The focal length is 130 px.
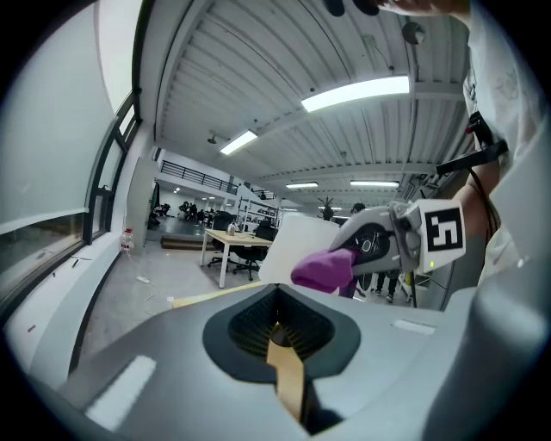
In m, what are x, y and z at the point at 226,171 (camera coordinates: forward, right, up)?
(4.245, -1.676, 1.728)

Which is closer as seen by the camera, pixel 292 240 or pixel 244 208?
pixel 292 240

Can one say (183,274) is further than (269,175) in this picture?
No

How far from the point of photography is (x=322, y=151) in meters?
2.623

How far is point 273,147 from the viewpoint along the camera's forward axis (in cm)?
287.9

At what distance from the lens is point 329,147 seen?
244.8 cm

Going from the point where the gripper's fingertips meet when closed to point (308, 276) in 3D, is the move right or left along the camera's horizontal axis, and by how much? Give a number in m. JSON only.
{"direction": "right", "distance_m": 0.037}

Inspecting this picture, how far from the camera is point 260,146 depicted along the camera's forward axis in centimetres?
293.0

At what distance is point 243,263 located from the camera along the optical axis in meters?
2.804

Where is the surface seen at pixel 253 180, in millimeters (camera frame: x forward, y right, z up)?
(4925, -829, 1593)

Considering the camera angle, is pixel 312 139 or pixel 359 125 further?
pixel 312 139

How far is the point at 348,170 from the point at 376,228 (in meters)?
3.507

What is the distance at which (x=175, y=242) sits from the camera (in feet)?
9.377

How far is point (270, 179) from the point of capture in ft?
15.348

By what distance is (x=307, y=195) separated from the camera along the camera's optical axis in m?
5.315

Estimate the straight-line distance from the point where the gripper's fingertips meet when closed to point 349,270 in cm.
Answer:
9.5

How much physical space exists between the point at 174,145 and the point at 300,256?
176.72 inches

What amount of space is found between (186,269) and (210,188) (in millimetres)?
4572

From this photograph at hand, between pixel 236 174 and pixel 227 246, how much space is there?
350.7 centimetres

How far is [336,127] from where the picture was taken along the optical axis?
184.0cm

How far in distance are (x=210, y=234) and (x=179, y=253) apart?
127.1 cm

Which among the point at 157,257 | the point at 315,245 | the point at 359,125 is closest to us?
the point at 315,245

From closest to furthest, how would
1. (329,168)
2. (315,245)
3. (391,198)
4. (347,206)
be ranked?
(315,245) < (329,168) < (391,198) < (347,206)

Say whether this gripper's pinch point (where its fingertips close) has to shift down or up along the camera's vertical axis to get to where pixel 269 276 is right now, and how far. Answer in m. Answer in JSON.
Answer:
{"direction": "down", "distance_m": 0.071}

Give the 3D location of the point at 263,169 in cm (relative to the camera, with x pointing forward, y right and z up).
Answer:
(425.7, -40.0, 177.5)

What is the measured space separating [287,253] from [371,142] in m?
2.844

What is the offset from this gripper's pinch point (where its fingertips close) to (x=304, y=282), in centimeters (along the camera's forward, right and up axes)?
(5.5, 3.2, -3.1)
